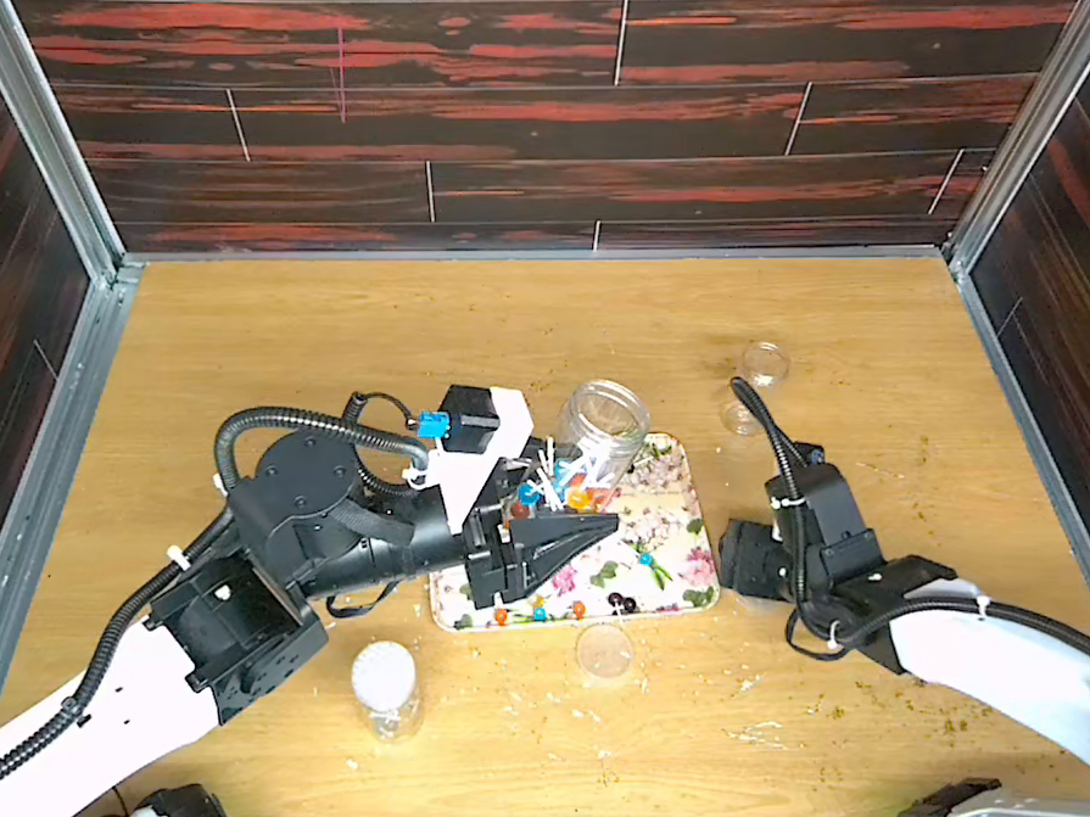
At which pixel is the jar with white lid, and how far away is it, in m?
(384, 672), 0.762 m
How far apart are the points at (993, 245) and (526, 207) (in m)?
0.64
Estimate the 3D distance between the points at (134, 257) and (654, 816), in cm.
95.7
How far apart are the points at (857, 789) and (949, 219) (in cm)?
76.2
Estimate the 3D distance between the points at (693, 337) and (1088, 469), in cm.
45.8
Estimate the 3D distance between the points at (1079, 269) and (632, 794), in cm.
75.7
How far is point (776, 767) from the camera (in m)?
0.82
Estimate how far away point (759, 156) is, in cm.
110.8
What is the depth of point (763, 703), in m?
0.85
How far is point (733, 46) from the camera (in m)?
0.99
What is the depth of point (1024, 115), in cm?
105.7
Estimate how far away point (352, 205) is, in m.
1.18
